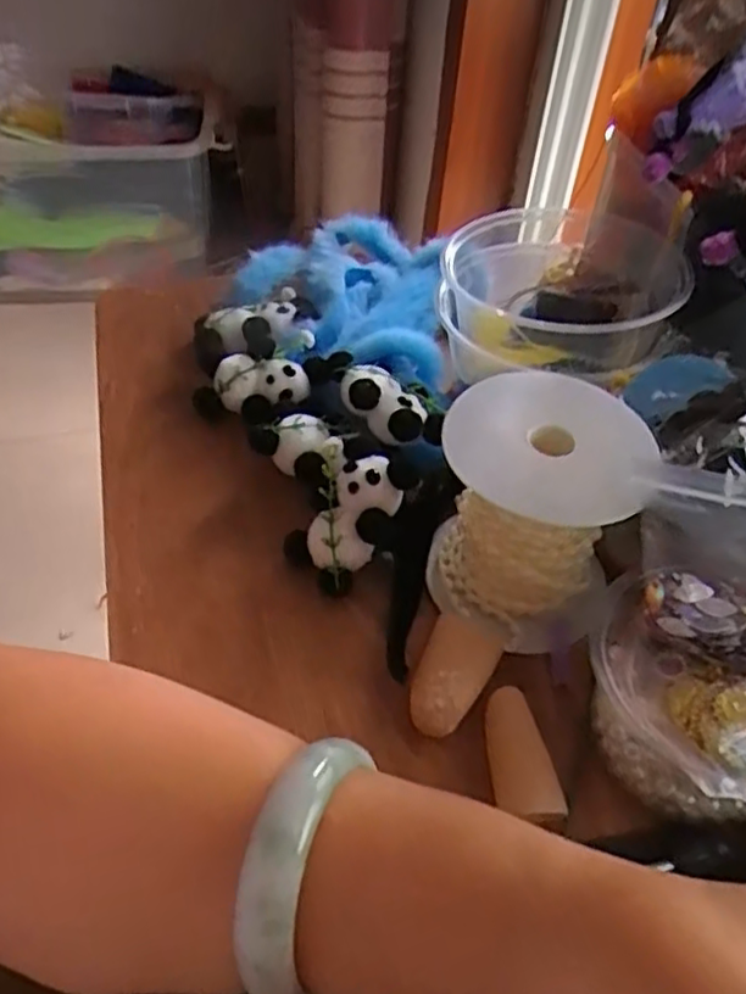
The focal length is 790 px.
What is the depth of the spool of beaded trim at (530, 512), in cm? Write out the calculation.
Edges: (539, 371), (539, 654)
Actual span ~ 11.2 cm
Span in the image = 654 - 371 = 283 px
Depth = focal length * actual span / span in the image = 790 * 11.2 / 283 = 31.3 cm
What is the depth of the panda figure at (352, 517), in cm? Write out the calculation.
Edges: (401, 462), (316, 570)
Actual span ~ 5.9 cm
Span in the image = sqrt((401 - 316)**2 + (570 - 462)**2) = 137 px
Depth = focal length * actual span / span in the image = 790 * 5.9 / 137 = 34.0 cm
